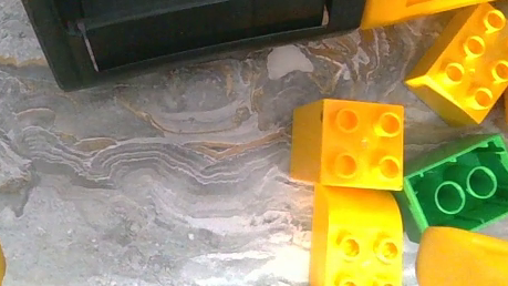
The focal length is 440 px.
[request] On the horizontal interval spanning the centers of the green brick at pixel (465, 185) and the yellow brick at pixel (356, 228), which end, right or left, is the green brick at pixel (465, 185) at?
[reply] Right
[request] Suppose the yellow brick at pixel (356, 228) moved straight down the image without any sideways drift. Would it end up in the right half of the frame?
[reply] Yes
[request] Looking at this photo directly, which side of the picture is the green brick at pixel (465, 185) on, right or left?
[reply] Right
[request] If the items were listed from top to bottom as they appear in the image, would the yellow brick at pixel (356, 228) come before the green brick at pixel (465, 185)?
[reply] No
